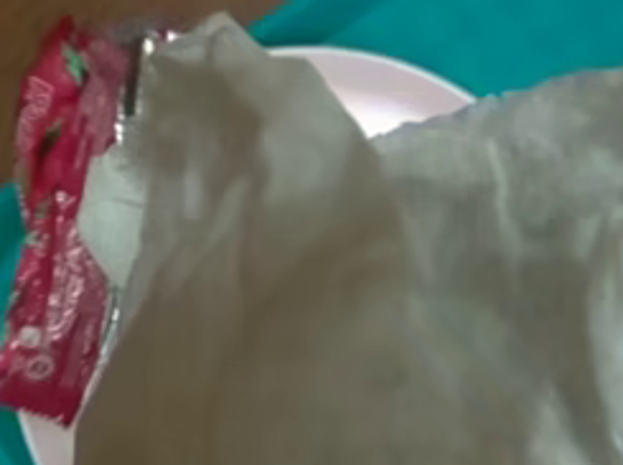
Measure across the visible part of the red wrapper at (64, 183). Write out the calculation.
Real size ≈ 12.8 cm
Edge pixels: (45, 416), (77, 26)
Size in pixels = √((77 - 45)² + (416 - 26)²) = 391 px
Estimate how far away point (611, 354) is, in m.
0.084
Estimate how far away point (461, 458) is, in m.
0.082
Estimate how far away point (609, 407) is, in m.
0.084
